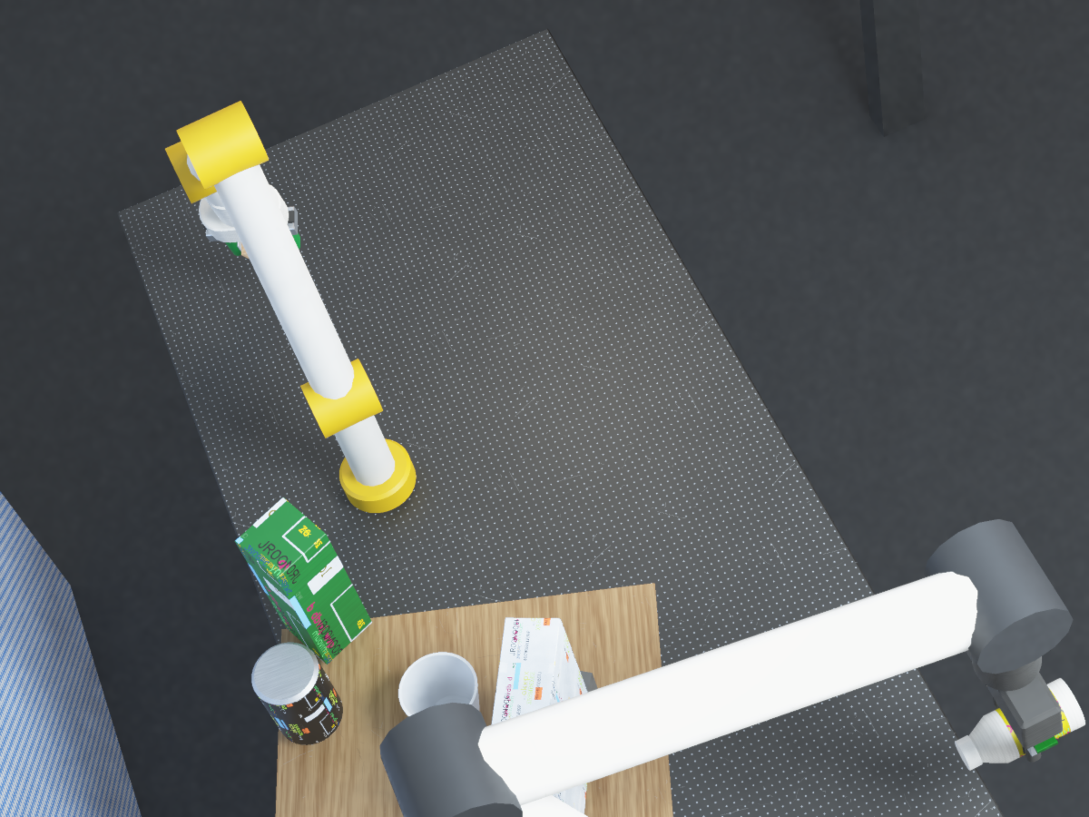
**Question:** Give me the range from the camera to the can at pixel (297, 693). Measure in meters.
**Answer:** Roughly 2.28m

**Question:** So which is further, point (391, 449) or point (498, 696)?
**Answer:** Point (391, 449)

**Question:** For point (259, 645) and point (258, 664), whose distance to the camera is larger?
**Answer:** Point (259, 645)

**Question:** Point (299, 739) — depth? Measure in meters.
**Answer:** Roughly 2.36m

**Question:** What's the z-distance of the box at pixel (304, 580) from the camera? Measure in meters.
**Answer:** Roughly 2.30m

